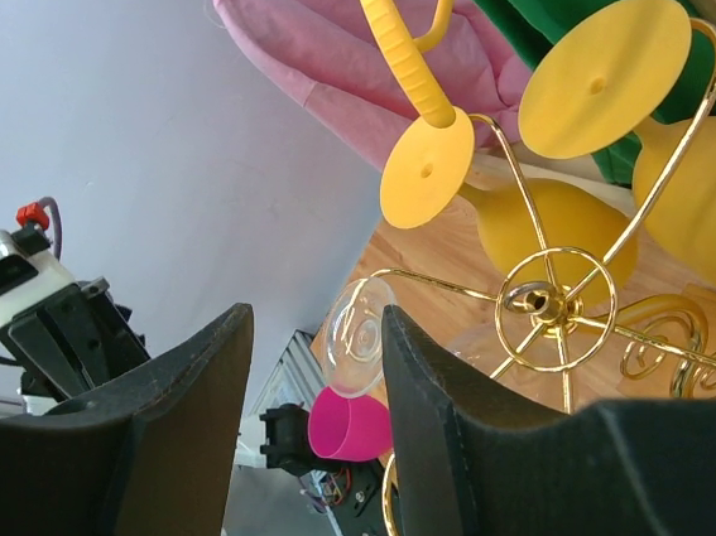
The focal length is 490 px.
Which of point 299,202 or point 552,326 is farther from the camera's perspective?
point 299,202

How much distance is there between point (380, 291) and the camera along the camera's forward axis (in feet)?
0.913

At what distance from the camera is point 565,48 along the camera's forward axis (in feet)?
0.758

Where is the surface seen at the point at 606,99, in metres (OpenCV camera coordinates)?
(0.104, -0.071, 0.206)

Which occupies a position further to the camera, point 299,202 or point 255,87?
point 299,202

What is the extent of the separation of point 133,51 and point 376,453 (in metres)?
0.665

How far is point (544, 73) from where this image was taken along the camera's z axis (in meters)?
0.237

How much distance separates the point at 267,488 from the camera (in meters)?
0.936

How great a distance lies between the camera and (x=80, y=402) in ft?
0.247

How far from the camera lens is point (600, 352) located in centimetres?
52.6

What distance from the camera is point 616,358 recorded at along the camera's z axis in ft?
1.679

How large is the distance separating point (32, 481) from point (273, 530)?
3.118 ft

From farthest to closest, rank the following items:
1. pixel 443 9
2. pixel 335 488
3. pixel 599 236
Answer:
pixel 335 488, pixel 599 236, pixel 443 9

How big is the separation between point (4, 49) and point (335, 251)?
2.067 feet

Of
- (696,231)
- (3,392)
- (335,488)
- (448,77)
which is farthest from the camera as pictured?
(3,392)

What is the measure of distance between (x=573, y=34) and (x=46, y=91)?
0.731 meters

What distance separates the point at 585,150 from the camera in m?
0.204

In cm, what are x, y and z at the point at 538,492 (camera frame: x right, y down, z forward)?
(1.7, 2.1, 4.6)

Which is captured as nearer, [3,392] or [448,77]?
[448,77]

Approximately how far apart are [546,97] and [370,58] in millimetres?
373

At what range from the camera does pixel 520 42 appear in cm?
26.6

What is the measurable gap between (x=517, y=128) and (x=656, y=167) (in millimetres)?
471

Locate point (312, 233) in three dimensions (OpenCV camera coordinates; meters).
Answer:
(-0.090, -0.068, 0.966)
